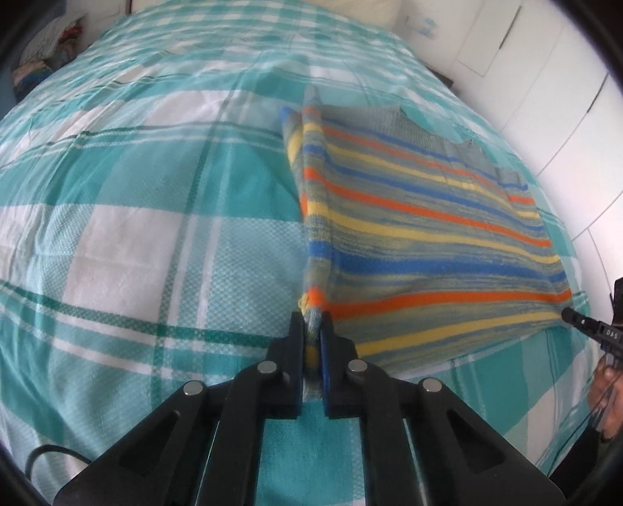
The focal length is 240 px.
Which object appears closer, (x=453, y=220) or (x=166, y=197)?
(x=166, y=197)

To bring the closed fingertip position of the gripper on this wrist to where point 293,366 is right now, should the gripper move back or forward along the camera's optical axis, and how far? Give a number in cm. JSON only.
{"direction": "back", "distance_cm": 5.2}

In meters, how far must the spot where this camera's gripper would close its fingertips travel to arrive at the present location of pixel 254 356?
0.037

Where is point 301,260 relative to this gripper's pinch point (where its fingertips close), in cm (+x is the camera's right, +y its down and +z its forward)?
(-0.4, -3.3, 0.8)

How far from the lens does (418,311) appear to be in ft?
0.426

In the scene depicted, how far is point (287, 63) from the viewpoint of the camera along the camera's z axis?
0.288 metres

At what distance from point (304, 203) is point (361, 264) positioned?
5.1cm

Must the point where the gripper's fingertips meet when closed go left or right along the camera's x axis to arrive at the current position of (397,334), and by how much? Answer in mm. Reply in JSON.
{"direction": "right", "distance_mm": 49}

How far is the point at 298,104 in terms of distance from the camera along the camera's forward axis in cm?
22.5

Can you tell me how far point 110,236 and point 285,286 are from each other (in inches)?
4.58

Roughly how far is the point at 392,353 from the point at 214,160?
0.568ft

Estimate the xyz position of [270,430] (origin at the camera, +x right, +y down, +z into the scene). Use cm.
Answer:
(-1.7, 8.0, 9.0)

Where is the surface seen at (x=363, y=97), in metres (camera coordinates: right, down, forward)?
(0.075, -0.217, 0.267)

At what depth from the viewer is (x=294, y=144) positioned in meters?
0.171

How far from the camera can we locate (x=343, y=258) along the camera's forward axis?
0.434 feet

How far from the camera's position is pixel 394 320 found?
0.124 metres

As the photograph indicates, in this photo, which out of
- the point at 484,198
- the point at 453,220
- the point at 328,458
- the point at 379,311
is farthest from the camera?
the point at 484,198

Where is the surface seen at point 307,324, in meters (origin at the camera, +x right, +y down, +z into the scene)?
(0.000, 0.031, 0.108)

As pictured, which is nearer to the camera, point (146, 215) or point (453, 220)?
point (146, 215)

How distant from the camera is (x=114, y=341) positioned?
88mm

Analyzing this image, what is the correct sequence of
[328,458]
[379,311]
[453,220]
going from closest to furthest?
[328,458] → [379,311] → [453,220]

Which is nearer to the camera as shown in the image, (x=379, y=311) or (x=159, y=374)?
(x=159, y=374)

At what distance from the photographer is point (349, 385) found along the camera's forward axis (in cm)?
7.2

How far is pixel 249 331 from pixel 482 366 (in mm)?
156

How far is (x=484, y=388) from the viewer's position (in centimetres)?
11.3

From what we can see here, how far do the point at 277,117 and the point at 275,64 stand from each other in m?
0.176

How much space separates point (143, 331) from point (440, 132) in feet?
1.260
